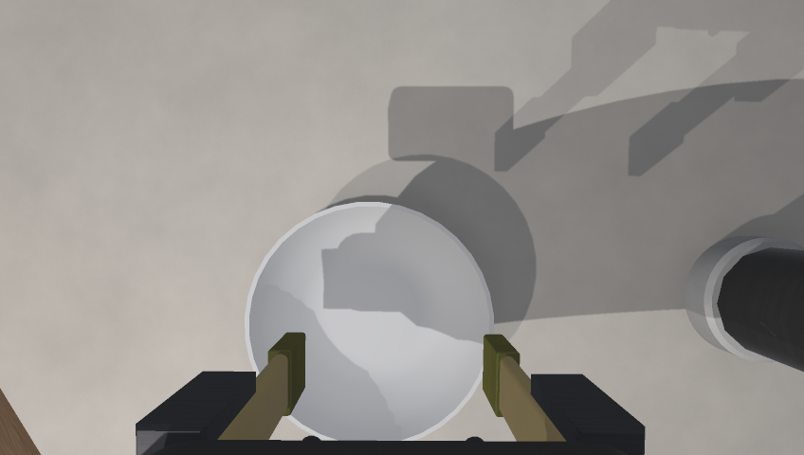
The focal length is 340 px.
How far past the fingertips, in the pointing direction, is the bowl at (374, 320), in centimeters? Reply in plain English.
The bowl is 10.5 cm ahead.
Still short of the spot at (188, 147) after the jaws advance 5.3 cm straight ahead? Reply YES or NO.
YES
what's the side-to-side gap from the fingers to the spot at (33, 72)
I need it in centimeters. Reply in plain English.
About 27.0 cm to the left, I think.
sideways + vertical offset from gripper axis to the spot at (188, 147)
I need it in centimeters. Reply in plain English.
Go 15.6 cm to the left and 11.7 cm up.
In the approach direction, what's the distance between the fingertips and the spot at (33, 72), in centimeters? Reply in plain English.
Roughly 11.2 cm ahead of the tips.
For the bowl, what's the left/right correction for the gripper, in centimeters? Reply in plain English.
1.6 cm to the left to line up with the bowl.
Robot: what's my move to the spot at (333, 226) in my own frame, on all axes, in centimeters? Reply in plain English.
That's 4.3 cm to the left, 5.9 cm up and 8.5 cm forward.
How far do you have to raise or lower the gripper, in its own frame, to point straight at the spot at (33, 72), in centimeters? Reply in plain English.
Around 17.3 cm up, I think.
